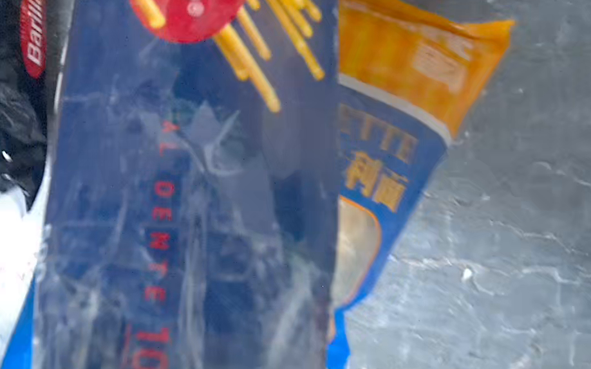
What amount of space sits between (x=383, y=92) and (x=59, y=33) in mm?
158

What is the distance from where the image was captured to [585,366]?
35.7 cm

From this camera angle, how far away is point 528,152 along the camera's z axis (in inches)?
12.37

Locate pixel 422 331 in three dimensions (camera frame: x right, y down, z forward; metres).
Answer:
(0.072, 0.085, 0.304)

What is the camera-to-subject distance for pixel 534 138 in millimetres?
315

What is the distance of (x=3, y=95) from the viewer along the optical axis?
0.501ft

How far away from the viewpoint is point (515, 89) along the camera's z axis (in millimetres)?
304

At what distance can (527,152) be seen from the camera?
31.4 centimetres

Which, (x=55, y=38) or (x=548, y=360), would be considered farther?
(x=548, y=360)

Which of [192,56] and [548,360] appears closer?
[192,56]

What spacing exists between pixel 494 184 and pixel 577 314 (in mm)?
107

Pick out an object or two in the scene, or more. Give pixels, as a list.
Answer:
- blue spaghetti pack [186, 179]

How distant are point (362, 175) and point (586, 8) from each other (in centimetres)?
20.2

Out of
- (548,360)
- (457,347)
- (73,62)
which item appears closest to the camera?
(73,62)

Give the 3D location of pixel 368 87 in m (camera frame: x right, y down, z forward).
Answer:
(0.030, -0.041, 0.208)

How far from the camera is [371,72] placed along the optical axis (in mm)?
210

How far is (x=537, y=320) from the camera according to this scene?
336 mm

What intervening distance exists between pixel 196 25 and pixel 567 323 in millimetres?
346
